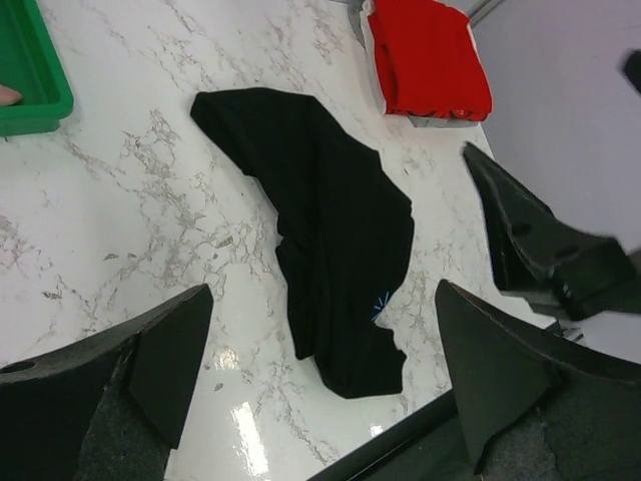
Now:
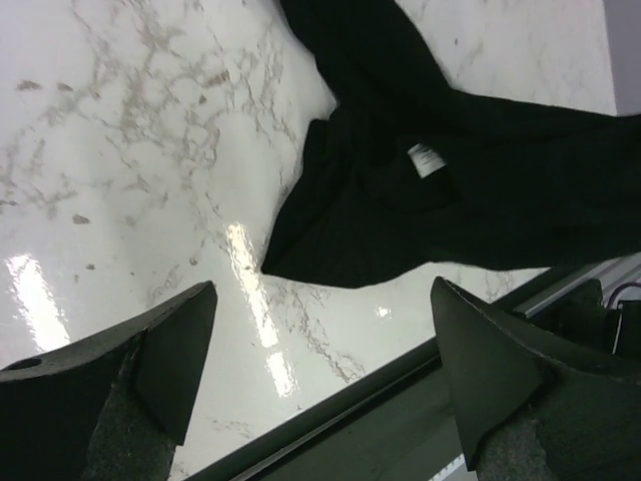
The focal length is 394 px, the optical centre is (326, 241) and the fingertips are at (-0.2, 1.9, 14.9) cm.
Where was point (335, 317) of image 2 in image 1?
[312, 408]
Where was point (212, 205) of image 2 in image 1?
[221, 326]
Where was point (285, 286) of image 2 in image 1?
[273, 383]
